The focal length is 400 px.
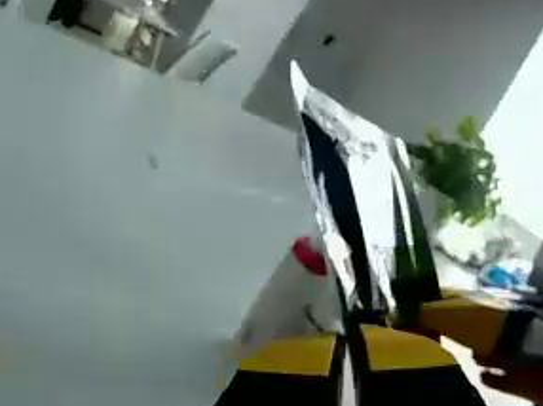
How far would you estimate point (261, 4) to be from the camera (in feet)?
9.230

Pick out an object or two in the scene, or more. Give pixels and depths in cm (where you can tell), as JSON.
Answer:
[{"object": "dark foil pouch", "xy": [357, 188]}, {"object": "round white table", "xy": [67, 205], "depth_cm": 39.6}, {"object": "red-capped bottle", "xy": [310, 260], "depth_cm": 30.6}]

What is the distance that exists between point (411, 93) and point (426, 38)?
491 mm

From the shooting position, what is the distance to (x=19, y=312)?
254mm

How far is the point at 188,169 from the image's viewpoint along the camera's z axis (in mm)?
663

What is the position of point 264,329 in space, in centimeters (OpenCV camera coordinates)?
(-0.8, 10.7, 33.0)

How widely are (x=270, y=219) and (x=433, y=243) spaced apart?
641 mm

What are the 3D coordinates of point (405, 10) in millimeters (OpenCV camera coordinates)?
(1102, -1621, 2984)

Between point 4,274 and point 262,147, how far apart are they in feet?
2.725

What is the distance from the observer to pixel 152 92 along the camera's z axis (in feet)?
3.060

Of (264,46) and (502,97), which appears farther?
(264,46)

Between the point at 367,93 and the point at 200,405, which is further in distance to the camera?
the point at 367,93

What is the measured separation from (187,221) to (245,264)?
9.5 cm

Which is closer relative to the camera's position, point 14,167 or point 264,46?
point 14,167

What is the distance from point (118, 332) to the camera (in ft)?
0.988

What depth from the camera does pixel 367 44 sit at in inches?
125.52

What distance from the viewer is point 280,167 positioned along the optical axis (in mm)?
976

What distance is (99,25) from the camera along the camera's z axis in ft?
10.924
